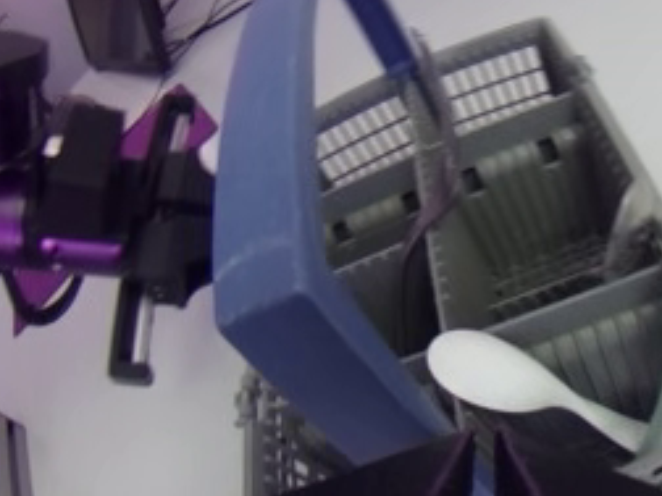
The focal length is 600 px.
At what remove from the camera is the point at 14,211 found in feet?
0.895

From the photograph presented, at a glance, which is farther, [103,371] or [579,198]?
[103,371]

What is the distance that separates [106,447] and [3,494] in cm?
11.7

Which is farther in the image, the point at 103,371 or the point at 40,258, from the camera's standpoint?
the point at 103,371

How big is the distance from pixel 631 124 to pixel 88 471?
0.472 m

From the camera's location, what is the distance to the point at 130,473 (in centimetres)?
39.4

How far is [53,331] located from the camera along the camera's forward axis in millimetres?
595

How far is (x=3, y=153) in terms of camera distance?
0.256m

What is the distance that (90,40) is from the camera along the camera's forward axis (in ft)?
4.039

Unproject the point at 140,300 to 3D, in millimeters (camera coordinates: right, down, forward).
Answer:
(-96, 24, 287)

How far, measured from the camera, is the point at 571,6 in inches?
18.68

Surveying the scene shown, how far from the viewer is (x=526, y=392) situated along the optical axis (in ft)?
0.605

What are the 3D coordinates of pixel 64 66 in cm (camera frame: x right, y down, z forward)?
(-195.3, -126.2, 381.8)

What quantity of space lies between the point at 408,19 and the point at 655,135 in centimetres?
34.6

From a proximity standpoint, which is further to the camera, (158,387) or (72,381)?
(72,381)

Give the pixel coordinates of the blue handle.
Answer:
(292, 190)

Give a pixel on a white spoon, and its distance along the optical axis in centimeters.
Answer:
[516,379], 18.5 centimeters

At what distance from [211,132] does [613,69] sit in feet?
1.430

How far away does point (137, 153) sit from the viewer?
75.6 cm
